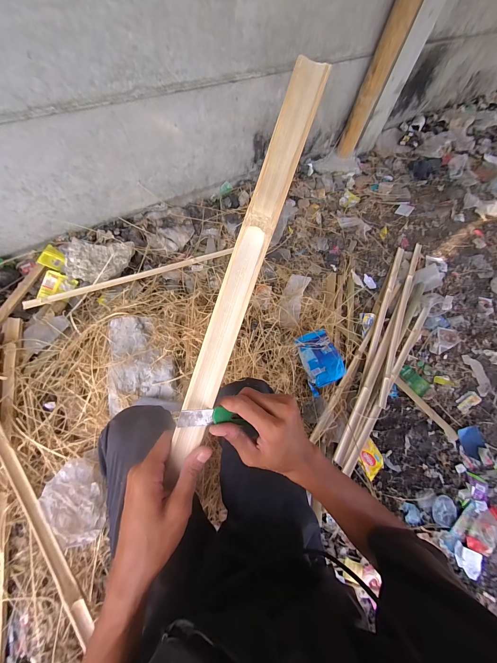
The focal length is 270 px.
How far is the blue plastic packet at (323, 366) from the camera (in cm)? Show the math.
Edge pixels: (309, 332), (330, 384)
Actual span ≈ 19.9 cm
Apparent span = √((330 - 309)² + (384 - 332)²) = 56 px
Depth = focal length × actual span / apparent span = 270 × 19.9 / 56 = 95.9 cm
